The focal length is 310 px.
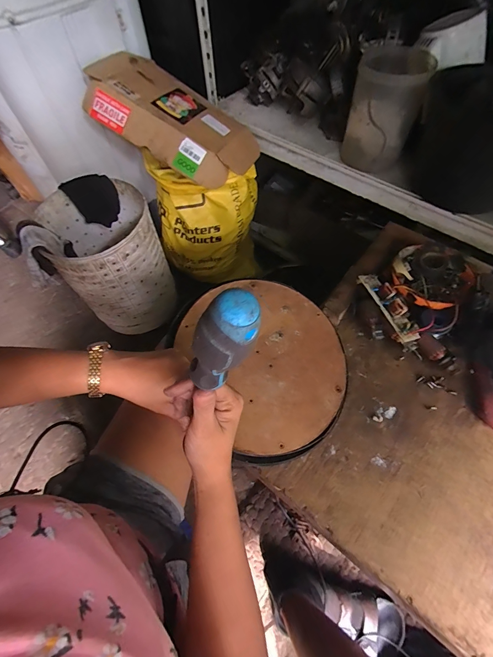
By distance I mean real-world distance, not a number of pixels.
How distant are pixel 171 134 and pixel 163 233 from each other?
1.196 ft

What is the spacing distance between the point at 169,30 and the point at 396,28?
55.4cm

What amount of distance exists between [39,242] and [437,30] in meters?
0.873

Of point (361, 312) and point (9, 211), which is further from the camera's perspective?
point (9, 211)

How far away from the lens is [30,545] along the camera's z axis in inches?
8.48

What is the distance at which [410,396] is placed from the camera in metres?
0.534

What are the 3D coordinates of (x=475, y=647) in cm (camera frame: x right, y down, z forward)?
(27.6, 38.6, 37.5)

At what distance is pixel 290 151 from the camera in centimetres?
76.8

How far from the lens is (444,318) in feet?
1.851

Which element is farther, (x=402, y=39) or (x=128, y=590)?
(x=402, y=39)

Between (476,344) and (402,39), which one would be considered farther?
(402,39)

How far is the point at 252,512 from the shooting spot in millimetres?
722

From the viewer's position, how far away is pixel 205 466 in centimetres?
30.5

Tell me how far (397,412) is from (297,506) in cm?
22.7

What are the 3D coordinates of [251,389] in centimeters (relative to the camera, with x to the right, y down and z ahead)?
(0.7, 9.0, 45.5)

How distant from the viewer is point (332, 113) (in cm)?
72.3

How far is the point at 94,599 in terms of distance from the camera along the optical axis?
219mm

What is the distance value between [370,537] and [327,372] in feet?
0.771

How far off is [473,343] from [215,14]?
0.860 metres

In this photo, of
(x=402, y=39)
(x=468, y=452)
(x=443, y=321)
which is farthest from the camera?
(x=402, y=39)

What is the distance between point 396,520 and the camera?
44.6cm

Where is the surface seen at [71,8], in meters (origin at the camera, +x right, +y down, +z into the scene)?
(-0.333, -0.611, 0.593)

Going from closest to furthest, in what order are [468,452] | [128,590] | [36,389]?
1. [128,590]
2. [36,389]
3. [468,452]
